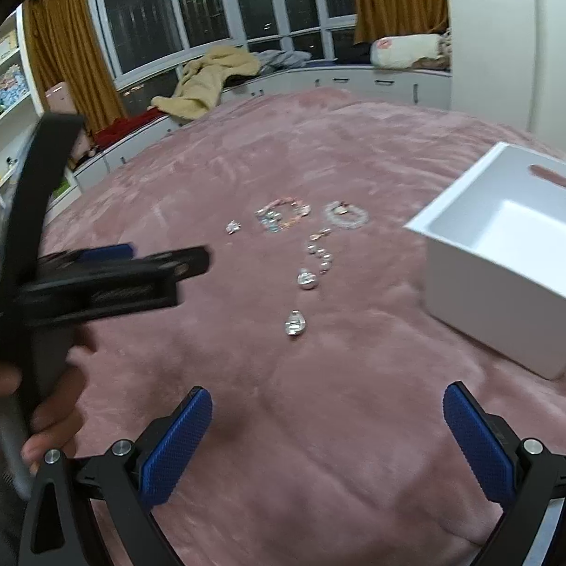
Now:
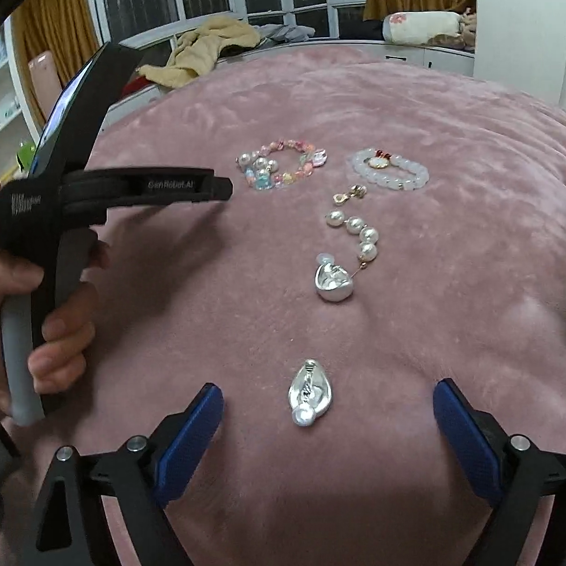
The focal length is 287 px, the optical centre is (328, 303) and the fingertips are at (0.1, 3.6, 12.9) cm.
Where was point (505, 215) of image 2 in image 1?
[405, 240]
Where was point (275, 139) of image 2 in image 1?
[278, 197]
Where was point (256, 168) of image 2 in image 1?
[268, 218]
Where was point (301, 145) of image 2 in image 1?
[295, 201]
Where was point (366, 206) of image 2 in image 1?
[328, 240]
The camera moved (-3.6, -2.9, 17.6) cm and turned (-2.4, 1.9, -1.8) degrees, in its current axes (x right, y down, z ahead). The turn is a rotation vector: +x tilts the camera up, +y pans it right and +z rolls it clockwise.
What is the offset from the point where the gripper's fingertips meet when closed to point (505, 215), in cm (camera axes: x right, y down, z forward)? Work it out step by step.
In image 1: (405, 240)
Lens distortion: too large to triangulate
Depth ≈ 16.6 cm
Right of the camera ≈ 12.4 cm
Down from the camera ≈ -6.2 cm
Offset = (right, down, depth) - fingertips = (12.4, -6.2, 16.6) - (0.1, 3.6, 12.9) = (12.3, -9.8, 3.7) cm
Would the fingertips close on that exact spot? no
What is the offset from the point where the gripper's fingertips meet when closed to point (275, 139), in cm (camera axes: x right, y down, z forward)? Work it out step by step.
In image 1: (278, 197)
Lens distortion: too large to triangulate
Depth ≈ 26.4 cm
Right of the camera ≈ -5.6 cm
Down from the camera ≈ -17.3 cm
Offset = (right, down, depth) - fingertips = (-5.6, -17.3, 26.4) - (0.1, 3.6, 12.9) = (-5.7, -20.9, 13.5) cm
Would the fingertips close on that exact spot? no
